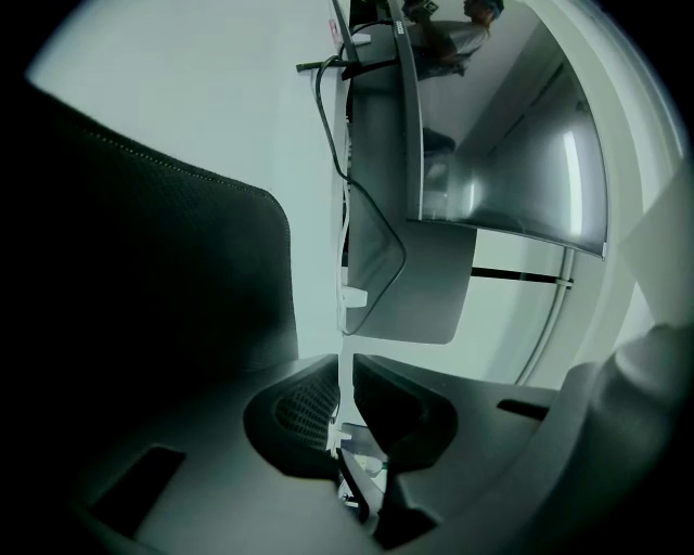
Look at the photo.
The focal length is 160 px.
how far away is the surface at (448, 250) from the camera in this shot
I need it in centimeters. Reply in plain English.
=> The distance between the lens and the surface at (448, 250) is 26.9 cm.
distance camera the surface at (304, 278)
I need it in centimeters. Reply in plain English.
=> From where the picture was taken, the surface at (304, 278) is about 18.6 cm away.
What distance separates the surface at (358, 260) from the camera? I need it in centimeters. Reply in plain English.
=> Seen from the camera, the surface at (358, 260) lies at a depth of 30.8 cm.
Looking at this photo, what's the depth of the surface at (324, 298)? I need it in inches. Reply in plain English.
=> The depth of the surface at (324, 298) is 10.1 in.
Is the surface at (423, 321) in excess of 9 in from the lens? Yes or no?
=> Yes
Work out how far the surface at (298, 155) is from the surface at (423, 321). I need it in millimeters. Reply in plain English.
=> The estimated distance from the surface at (423, 321) to the surface at (298, 155) is 342 mm.
